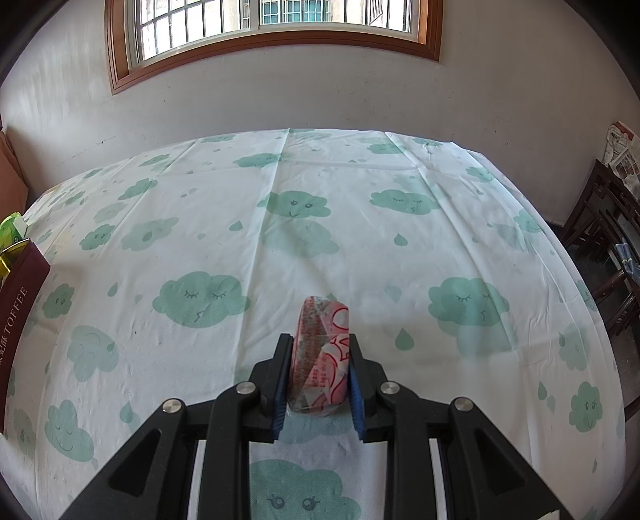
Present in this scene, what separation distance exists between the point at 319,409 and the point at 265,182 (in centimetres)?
22.7

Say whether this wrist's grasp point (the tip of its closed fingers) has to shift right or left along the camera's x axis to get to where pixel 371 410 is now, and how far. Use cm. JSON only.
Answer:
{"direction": "right", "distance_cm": 1.7}

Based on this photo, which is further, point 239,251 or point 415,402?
point 239,251

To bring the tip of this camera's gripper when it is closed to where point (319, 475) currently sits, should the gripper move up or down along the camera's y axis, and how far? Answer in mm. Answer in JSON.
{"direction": "down", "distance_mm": 55}

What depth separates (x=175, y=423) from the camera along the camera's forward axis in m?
0.055

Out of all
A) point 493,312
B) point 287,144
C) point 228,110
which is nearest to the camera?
point 493,312

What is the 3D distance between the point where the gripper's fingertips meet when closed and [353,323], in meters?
0.026

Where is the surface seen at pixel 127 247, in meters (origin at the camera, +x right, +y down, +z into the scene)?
(-0.181, -0.028, 0.186)

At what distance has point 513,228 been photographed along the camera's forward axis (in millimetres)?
209

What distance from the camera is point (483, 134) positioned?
84.6 centimetres

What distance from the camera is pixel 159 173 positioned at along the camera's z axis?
0.945ft

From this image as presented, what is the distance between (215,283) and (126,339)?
7.8 centimetres

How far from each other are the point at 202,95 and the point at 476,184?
111.5 cm

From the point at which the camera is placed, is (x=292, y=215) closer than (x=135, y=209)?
Yes

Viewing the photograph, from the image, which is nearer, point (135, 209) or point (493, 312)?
point (493, 312)

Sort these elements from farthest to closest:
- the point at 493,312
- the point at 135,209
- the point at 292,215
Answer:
the point at 135,209, the point at 292,215, the point at 493,312

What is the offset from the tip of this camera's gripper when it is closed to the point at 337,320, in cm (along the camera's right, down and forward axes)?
(0.9, -1.8, -2.5)

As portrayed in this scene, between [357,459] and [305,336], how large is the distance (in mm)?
67

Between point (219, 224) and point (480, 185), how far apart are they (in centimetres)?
33.2

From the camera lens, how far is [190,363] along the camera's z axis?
0.121 metres

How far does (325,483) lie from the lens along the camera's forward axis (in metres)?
0.084

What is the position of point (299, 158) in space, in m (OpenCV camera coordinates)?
(-0.020, -0.150, 0.288)

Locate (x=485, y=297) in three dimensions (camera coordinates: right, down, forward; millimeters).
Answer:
(126, 16, 150)

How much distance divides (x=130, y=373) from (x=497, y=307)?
254mm

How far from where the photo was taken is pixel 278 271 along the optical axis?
0.166 meters

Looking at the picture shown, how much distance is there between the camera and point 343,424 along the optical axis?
0.103m

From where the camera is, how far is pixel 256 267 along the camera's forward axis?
16.8cm
